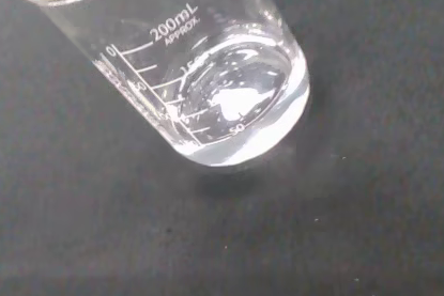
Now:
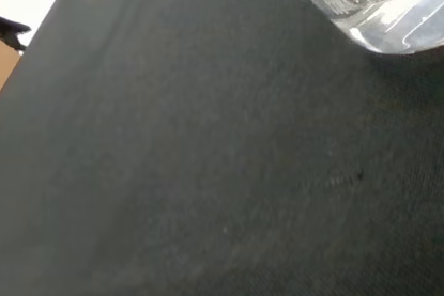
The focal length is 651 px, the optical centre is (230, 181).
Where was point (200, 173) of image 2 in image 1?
[57, 202]
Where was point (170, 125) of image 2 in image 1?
[25, 154]
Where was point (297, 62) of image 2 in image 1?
[131, 139]
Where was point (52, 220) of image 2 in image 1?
out of view
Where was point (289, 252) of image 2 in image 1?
[127, 271]
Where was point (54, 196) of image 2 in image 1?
out of view
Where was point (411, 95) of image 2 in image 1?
[202, 189]
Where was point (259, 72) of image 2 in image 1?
[101, 135]
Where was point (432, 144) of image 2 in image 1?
[211, 222]
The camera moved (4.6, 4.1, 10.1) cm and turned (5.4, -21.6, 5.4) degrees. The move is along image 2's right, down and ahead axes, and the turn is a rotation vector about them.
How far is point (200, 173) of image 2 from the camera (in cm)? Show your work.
In image 1: (57, 202)
Lens distortion: small
With the camera's turn undone = (57, 202) rotated by (-5.4, 21.6, -5.4) degrees = (312, 267)
Disparity in x = 312 - 200 = 112 px
Pixels from centre = 312 - 230 = 82 px
Depth = (focal length · move right - pixels from centre · move ahead) / disparity = (651 · 4.6 - 82 · 10.1) / 112 = (2994.6 - 828.2) / 112 = 2166.4 / 112 = 19.3 cm
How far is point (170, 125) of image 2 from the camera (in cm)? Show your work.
In image 1: (25, 154)
Lens distortion: small
With the camera's turn undone = (25, 154) rotated by (-5.4, 21.6, -5.4) degrees = (278, 223)
Disparity in x = 278 - 170 = 108 px
Pixels from centre = 278 - 230 = 48 px
Depth = (focal length · move right - pixels from centre · move ahead) / disparity = (651 · 4.6 - 48 · 10.1) / 108 = (2994.6 - 484.8) / 108 = 2509.8 / 108 = 23.2 cm
